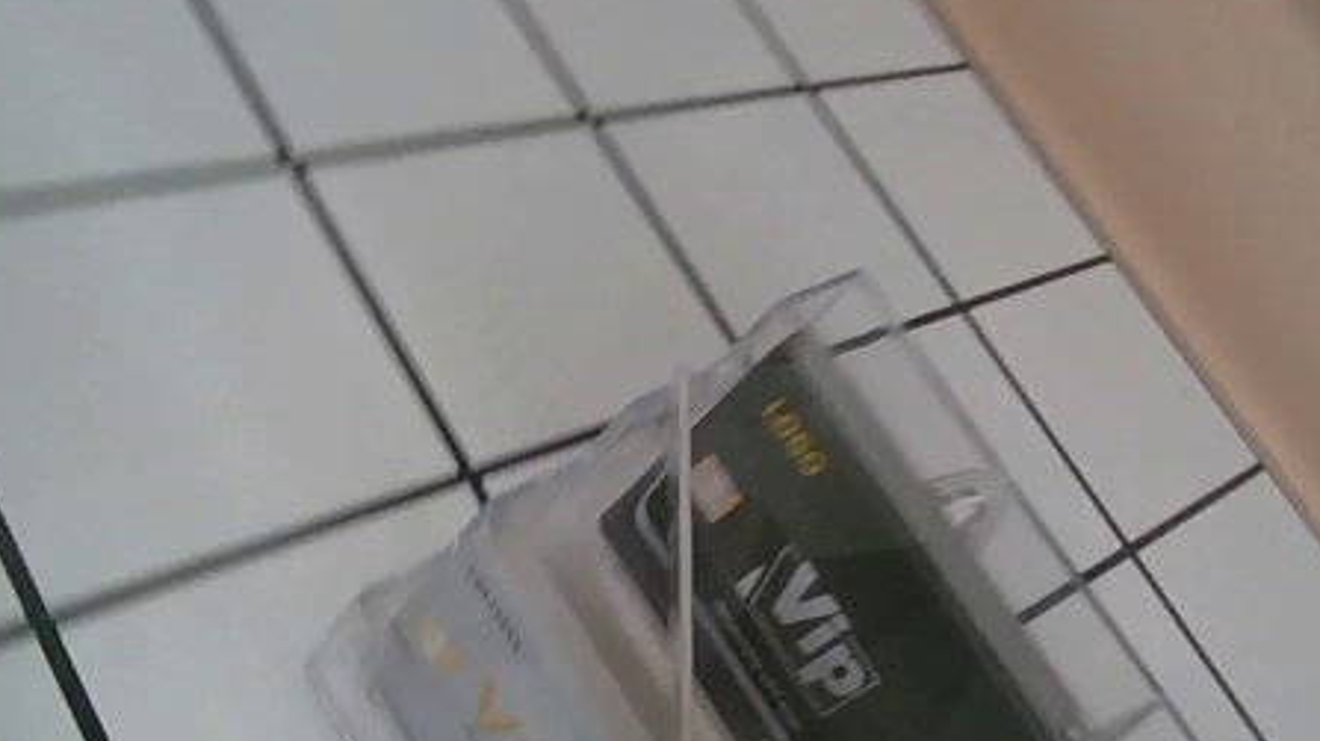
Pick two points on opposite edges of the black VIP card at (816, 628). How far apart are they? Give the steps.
Real span ≈ 5.4 cm
Opposite edges: (709, 702), (951, 537)
Span in the image = √((951 − 709)² + (702 − 537)²) = 293 px
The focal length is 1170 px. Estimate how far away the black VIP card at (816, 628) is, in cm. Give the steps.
Distance from the camera = focal length × real span ÷ span in the image = 1170 × 5.4 ÷ 293 = 21.6 cm
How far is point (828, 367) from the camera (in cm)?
20.9
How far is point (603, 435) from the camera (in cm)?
30.8
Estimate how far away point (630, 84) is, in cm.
37.8
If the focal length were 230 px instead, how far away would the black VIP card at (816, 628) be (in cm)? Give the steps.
Distance from the camera = focal length × real span ÷ span in the image = 230 × 5.4 ÷ 293 = 4.2 cm
